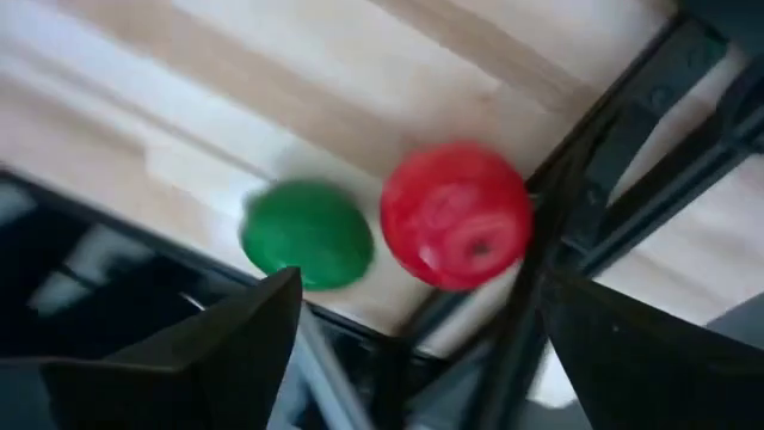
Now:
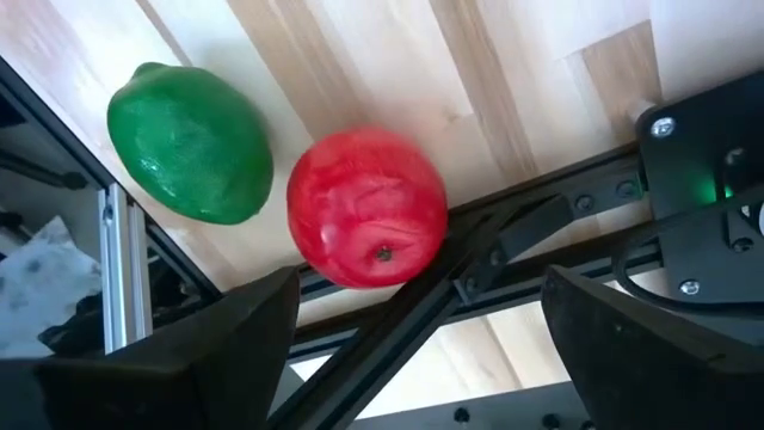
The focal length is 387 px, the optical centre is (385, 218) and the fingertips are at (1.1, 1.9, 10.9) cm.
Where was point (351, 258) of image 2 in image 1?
[455, 265]
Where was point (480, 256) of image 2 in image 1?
[574, 205]
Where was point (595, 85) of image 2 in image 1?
out of view
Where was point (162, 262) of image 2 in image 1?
[336, 331]
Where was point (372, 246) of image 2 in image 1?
[466, 247]
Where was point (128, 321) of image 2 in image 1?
[333, 388]
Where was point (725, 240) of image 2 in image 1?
out of view
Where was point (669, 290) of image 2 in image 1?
out of view
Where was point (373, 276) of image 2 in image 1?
[481, 270]
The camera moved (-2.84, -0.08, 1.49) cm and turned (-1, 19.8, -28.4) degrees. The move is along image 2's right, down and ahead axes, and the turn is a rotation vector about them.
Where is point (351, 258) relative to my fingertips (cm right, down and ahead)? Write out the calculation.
In image 1: (455, 265)
Lens distortion: small
With the camera's turn undone = (455, 265) rotated by (1, -19.8, 28.4) degrees = (296, 254)
Parallax in x = 296 - 351 = -55 px
Pixels from centre = 296 - 385 = -89 px
Depth = (focal length · move right - pixels from centre · move ahead) / parallax = (387 · (-2.84) - (-89) · 1.49) / (-55) = (-1099.08 - (-132.61)) / (-55) = -966.47 / (-55) = 17.6 cm
Right of the camera = (x - centre x) · depth / focal length = (351 - 385) · 17.6 / 387 = -1.5 cm
Down from the camera = (y - centre y) · depth / focal length = (258 - 218) · 17.6 / 387 = 1.8 cm
Offset = (right, down, depth) - fingertips = (-1.5, 1.8, 17.6) - (1.1, 1.9, 10.9) = (-2.6, -0.1, 6.7) cm
Would the fingertips close on that exact spot? no
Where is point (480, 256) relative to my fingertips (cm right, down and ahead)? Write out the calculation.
In image 1: (574, 205)
Lens distortion: small
With the camera's turn undone = (574, 205) rotated by (1, -19.8, 28.4) degrees = (419, 252)
Parallax in x = 419 - 480 = -61 px
Pixels from centre = 419 - 385 = 34 px
Depth = (focal length · move right - pixels from centre · move ahead) / parallax = (387 · (-2.84) - 34 · 1.49) / (-61) = (-1099.08 - 50.66) / (-61) = -1149.74 / (-61) = 18.8 cm
Right of the camera = (x - centre x) · depth / focal length = (480 - 385) · 18.8 / 387 = 4.6 cm
Down from the camera = (y - centre y) · depth / focal length = (256 - 218) · 18.8 / 387 = 1.8 cm
Offset = (right, down, depth) - fingertips = (4.6, 1.8, 18.8) - (1.1, 1.9, 10.9) = (3.5, -0.1, 7.9) cm
Would the fingertips close on that exact spot? no
